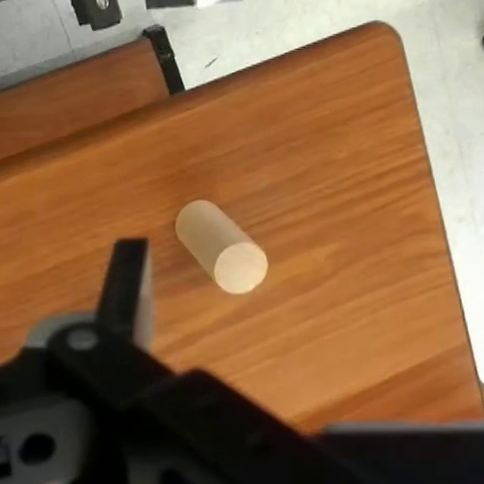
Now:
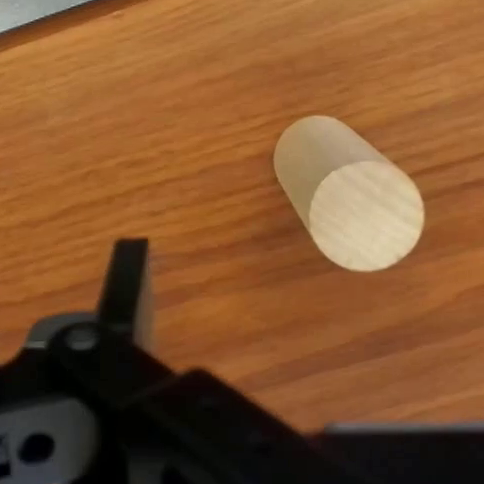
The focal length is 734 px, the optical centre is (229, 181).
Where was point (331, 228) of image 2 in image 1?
[224, 275]
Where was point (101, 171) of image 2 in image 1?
[73, 243]
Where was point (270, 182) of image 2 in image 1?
[173, 239]
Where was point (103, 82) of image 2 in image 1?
[73, 191]
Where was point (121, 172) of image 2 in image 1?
[86, 242]
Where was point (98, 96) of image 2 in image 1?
[70, 200]
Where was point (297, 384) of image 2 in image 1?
[191, 348]
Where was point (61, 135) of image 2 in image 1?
[48, 224]
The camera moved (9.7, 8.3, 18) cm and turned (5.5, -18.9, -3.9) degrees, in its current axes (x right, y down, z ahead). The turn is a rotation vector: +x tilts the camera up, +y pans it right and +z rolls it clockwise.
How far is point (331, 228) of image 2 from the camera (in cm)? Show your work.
Match in image 1: (224, 275)
Lens distortion: small
With the camera's turn undone = (224, 275) rotated by (-5.5, 18.9, 3.9) degrees = (467, 363)
Parallax in x = 467 − 331 = 136 px
Pixels from centre = 467 − 229 = 238 px
Depth = (focal length × move right − pixels from centre × move ahead) ÷ parallax = (734 × 9.7 − 238 × 18) ÷ 136 = (7119.8 − 4284) ÷ 136 = 2835.8 ÷ 136 = 20.9 cm
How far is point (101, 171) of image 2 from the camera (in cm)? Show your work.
Match in image 1: (73, 243)
Lens distortion: small
With the camera's turn undone = (73, 243) rotated by (-5.5, 18.9, 3.9) degrees = (311, 311)
Parallax in x = 311 − 101 = 210 px
Pixels from centre = 311 − 229 = 82 px
Depth = (focal length × move right − pixels from centre × move ahead) ÷ parallax = (734 × 9.7 − 82 × 18) ÷ 210 = (7119.8 − 1476) ÷ 210 = 5643.8 ÷ 210 = 26.9 cm
